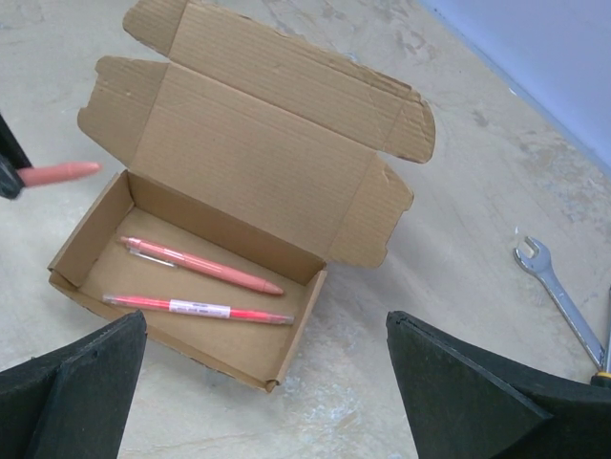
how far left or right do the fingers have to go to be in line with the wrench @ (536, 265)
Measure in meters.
0.26 m to the right, approximately.
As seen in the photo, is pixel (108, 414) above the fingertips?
Nope.
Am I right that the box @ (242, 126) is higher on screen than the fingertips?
Yep.
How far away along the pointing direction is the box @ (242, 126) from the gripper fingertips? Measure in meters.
0.20 m from the fingertips.
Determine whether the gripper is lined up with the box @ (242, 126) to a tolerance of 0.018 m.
Nope
